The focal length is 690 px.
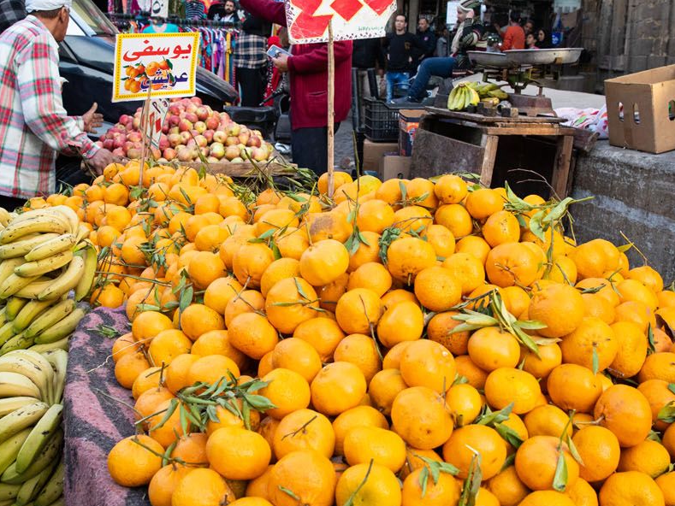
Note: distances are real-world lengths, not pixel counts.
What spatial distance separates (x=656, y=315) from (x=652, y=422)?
43 cm

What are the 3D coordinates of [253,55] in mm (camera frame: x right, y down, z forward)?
(-1230, -2912, 10182)

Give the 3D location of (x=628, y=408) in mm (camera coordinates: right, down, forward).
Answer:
(665, 357, 1582)

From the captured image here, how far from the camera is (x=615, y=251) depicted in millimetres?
2163

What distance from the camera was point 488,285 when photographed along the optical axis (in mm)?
1879

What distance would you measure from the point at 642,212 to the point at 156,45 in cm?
333

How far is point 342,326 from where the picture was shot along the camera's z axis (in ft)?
6.07

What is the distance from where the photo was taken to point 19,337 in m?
2.51

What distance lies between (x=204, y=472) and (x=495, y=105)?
171 inches

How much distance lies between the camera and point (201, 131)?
5.55 meters

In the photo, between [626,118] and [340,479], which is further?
[626,118]

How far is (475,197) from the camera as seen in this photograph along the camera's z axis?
2150mm

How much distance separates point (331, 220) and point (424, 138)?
404 centimetres

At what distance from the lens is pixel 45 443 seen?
2060 millimetres

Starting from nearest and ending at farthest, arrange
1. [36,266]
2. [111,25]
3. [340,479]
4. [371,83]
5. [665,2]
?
[340,479]
[36,266]
[111,25]
[371,83]
[665,2]

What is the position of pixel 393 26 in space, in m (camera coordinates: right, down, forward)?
(1.35, -5.49, 16.69)

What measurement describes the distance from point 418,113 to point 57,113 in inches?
161

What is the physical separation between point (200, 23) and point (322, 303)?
8810mm

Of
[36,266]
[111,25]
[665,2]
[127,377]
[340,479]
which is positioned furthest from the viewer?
[665,2]

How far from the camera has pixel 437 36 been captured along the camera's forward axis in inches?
780

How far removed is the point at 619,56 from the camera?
46.8ft

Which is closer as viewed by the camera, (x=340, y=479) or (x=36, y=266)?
(x=340, y=479)

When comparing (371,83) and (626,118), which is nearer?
(626,118)
